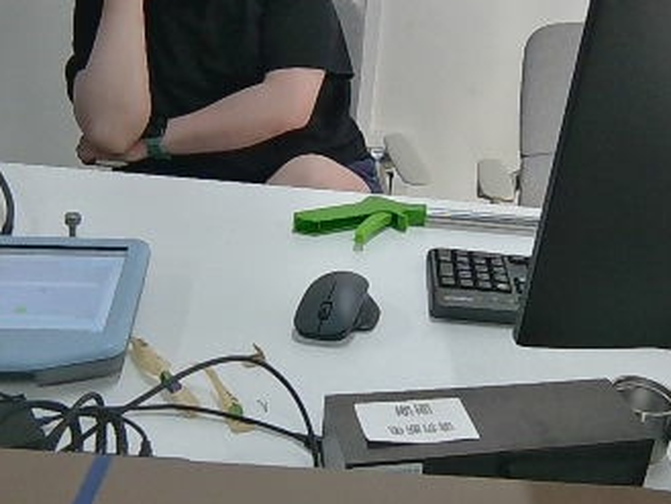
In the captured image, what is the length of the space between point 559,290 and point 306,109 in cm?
101.7

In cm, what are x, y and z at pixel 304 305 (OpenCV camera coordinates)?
(-2.8, 5.0, 89.2)

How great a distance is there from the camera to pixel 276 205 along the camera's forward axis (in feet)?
3.786

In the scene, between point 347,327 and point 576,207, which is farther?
point 347,327

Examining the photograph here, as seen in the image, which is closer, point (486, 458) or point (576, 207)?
point (576, 207)

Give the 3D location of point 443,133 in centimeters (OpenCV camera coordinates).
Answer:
(28.4, -31.1, 246.4)

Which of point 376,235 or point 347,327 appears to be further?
point 376,235

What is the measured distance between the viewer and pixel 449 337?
0.900m

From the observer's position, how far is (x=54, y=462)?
54.3 centimetres

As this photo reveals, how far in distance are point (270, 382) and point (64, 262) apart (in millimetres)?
252

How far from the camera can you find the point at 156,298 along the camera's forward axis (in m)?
0.927

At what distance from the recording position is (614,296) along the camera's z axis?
616 millimetres

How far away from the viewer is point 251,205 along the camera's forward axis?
114.9 cm

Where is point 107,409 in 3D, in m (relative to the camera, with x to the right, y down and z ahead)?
(-0.150, 0.104, 0.638)

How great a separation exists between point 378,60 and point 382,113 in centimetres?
14.1

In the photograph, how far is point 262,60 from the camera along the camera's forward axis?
5.173 ft

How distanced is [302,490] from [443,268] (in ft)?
1.612

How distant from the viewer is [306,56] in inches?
61.39

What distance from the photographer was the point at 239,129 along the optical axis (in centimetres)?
155.8

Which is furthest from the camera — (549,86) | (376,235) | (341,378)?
(549,86)

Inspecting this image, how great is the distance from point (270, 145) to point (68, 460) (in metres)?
1.094

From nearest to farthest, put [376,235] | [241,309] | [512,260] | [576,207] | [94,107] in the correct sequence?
1. [576,207]
2. [241,309]
3. [512,260]
4. [376,235]
5. [94,107]

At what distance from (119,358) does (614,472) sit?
0.407 meters
